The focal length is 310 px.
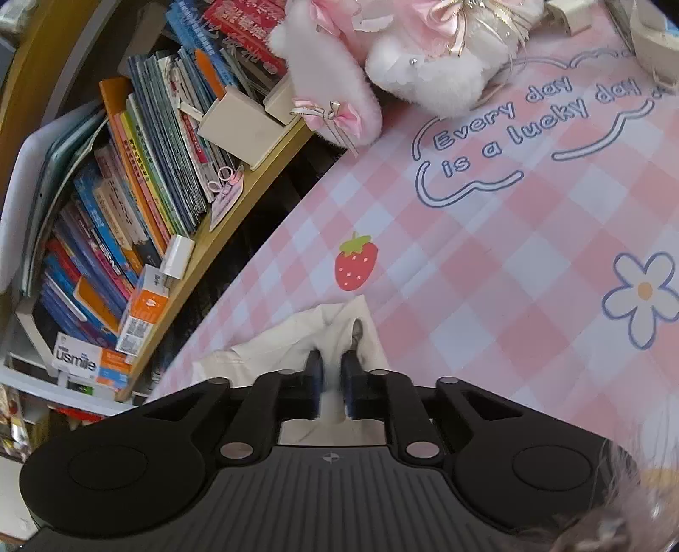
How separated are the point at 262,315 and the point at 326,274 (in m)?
0.078

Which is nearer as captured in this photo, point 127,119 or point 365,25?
point 365,25

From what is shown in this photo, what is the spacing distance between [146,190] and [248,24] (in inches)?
8.63

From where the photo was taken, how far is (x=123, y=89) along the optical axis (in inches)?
9.91

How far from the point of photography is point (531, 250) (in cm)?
12.7

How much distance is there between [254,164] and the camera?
0.950 feet

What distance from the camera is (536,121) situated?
0.139m

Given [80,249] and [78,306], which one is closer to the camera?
[80,249]

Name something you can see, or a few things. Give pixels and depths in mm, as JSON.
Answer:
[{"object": "mat", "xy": [509, 254], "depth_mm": 135}]

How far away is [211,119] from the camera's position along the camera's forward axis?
0.248 m

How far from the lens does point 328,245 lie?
0.778 feet

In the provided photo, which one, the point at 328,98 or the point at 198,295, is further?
the point at 198,295

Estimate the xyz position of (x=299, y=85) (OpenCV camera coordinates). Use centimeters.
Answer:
(-2.2, -15.3, 21.1)

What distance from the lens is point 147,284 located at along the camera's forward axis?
0.362m

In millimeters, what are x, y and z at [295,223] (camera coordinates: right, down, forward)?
(-29, -53, 281)

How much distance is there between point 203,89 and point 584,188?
1.082ft

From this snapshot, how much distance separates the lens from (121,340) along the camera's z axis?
1.280ft

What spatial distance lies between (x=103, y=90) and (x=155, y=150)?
10.0 centimetres
